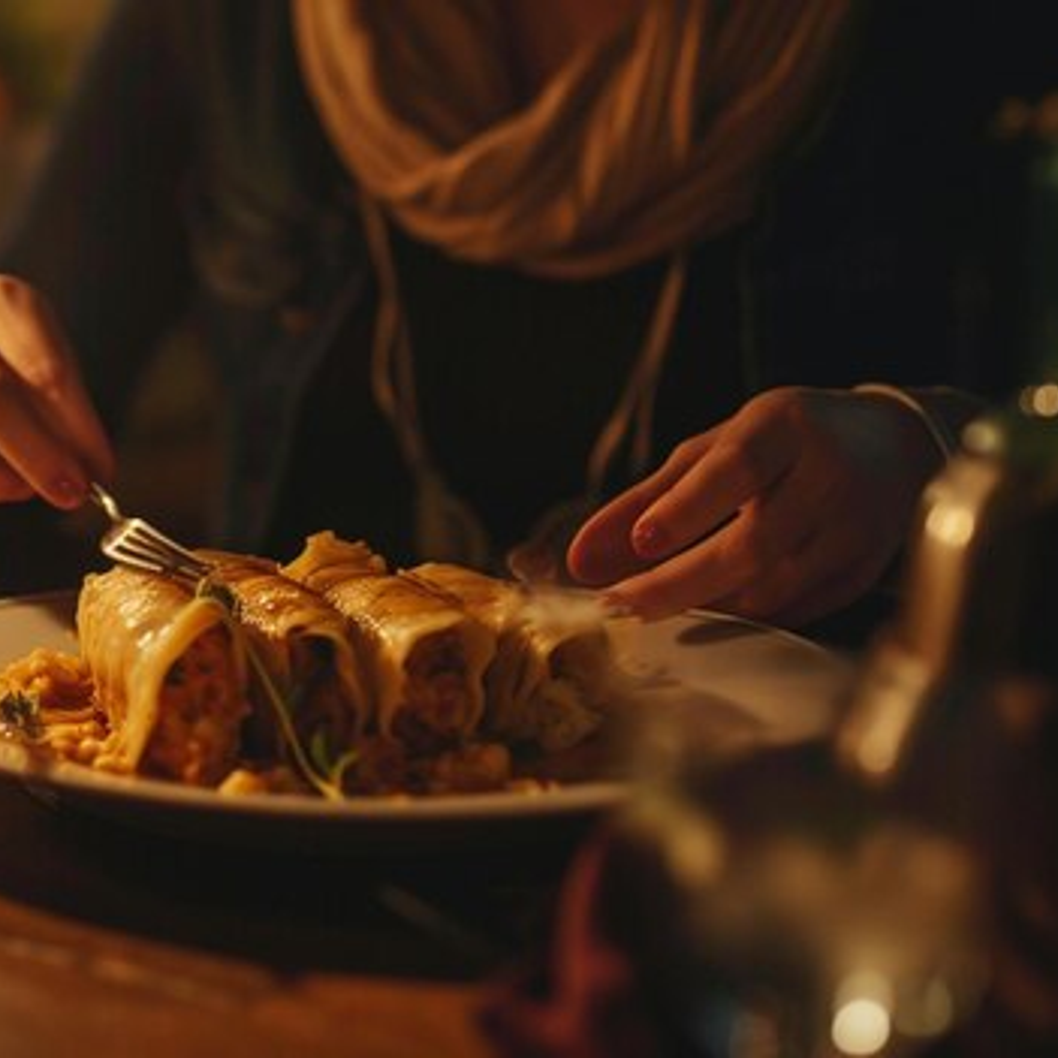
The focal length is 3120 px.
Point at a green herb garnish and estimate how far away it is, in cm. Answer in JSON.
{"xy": [284, 709], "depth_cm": 84.2}
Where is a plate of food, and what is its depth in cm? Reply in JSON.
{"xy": [327, 697], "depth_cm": 85.9}
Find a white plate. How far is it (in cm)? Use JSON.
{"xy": [670, 685], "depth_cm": 90.1}
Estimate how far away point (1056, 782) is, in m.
0.644
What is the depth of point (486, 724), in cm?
87.9
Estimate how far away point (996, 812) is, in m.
0.648
